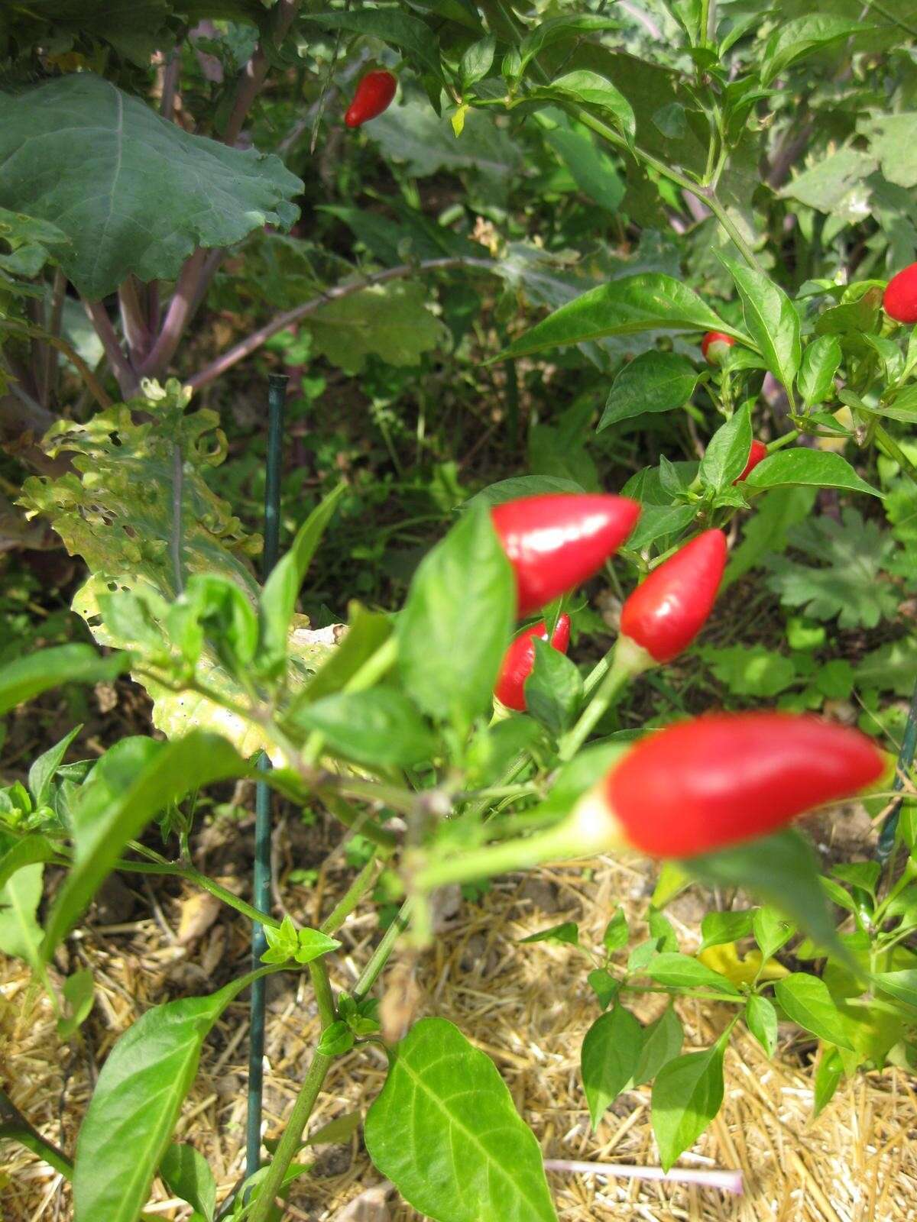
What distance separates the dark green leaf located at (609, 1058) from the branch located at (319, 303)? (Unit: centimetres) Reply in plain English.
They're about 44.1 cm apart.
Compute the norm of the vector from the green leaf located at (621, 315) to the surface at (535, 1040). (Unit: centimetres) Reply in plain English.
Roughly 36.9 cm.
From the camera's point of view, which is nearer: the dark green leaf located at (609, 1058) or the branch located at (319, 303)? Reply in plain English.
the dark green leaf
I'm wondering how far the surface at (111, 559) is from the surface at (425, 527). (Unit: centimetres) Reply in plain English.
38.9 cm or so.
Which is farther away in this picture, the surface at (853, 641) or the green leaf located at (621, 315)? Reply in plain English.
The surface at (853, 641), I'd say.
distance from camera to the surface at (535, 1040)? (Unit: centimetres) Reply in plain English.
That's 74.8 cm.
